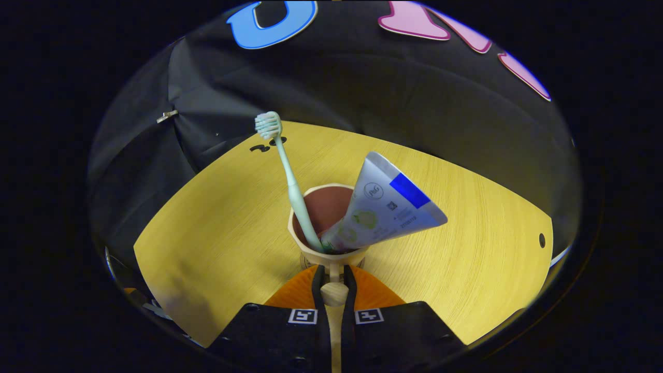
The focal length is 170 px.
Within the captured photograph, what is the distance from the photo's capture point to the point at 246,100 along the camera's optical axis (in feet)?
1.610

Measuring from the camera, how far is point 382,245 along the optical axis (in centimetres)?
22.5

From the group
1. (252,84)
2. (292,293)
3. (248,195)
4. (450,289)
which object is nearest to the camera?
(292,293)

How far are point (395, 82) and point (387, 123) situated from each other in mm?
126

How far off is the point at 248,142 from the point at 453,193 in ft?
2.014

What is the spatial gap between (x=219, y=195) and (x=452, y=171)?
56.6 cm

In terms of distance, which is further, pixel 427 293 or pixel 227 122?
pixel 227 122

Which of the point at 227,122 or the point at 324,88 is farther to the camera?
the point at 227,122

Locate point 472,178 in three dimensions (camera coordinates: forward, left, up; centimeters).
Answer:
(29.9, -34.1, 3.4)

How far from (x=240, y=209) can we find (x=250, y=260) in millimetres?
128

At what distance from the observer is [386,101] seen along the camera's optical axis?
11.93 inches

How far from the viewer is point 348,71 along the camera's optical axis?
0.272 m

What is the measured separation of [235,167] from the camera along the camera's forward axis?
0.404m

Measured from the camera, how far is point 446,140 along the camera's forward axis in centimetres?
29.8

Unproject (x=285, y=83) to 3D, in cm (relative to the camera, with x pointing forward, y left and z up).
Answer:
(37.0, 13.7, 35.2)

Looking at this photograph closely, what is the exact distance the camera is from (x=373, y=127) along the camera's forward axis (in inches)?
15.64

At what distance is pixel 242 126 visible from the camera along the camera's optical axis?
22.88 inches

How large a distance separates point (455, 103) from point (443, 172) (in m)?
0.180

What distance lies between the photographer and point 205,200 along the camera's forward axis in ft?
1.088

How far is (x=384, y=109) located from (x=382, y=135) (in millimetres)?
95

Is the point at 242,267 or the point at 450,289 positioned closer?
the point at 450,289

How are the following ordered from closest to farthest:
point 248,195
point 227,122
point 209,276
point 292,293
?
point 292,293
point 209,276
point 248,195
point 227,122

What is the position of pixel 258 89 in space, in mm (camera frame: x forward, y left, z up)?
(429, 256, 396)
